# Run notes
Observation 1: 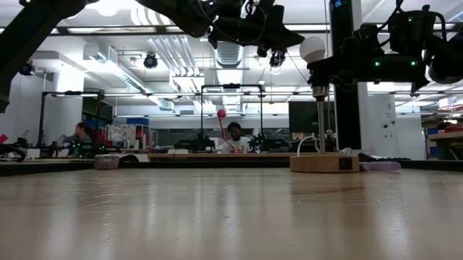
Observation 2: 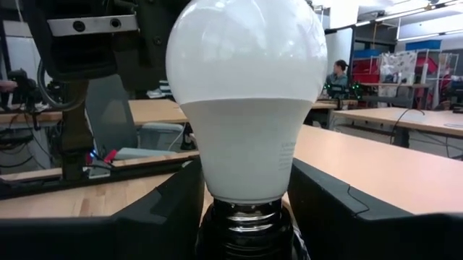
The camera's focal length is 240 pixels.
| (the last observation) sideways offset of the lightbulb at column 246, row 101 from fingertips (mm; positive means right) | -5 |
